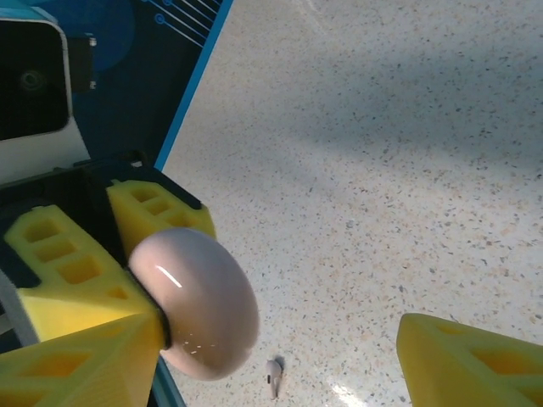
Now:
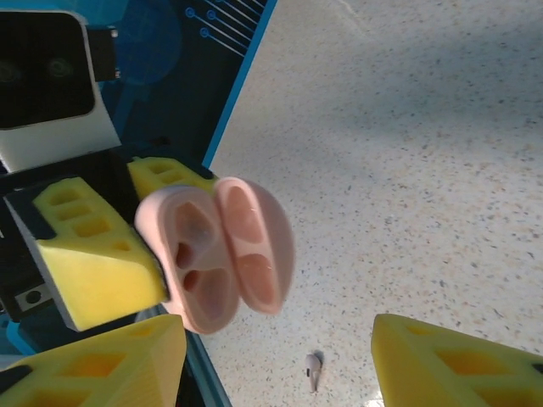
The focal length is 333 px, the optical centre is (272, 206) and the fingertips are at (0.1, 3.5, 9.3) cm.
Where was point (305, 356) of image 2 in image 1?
[265, 362]
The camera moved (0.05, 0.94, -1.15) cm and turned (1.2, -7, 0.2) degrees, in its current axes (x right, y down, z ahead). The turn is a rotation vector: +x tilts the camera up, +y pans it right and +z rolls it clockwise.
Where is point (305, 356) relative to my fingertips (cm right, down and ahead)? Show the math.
Match in image 1: (265, 362)
Lens distortion: small
Without the rotation = (265, 362) rotated by (-1.2, 7, -0.2) degrees = (307, 371)
Disparity in y = 371 - 356 = 15 px
Pixels from centre = 371 - 206 = 165 px
Depth = (focal length * move down - pixels from centre * move ahead) / disparity = (333 * 0.94 - 165 * (-1.15)) / 15 = (313.02 - (-189.75)) / 15 = 502.77 / 15 = 33.5 cm
Right of the camera = (x - centre x) * depth / focal length = (305 - 272) * 33.5 / 333 = 3.3 cm
Down from the camera = (y - centre y) * depth / focal length = (356 - 206) * 33.5 / 333 = 15.1 cm
From the fingertips = (right, down, depth) - fingertips = (3.3, 15.1, 33.5) - (0.1, 3.5, 9.3) = (3.2, 11.6, 24.2) cm
Between the fingers? no
